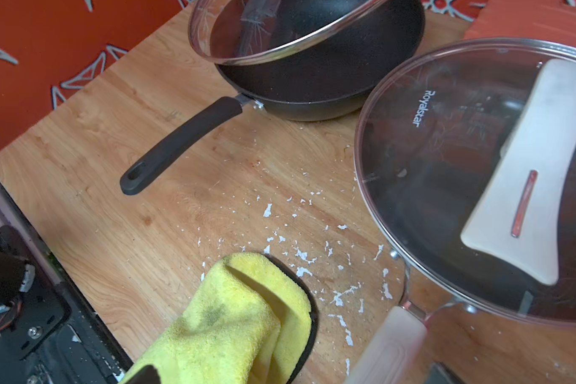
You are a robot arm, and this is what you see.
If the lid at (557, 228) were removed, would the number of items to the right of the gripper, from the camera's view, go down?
yes
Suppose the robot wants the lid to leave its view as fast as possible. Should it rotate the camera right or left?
left
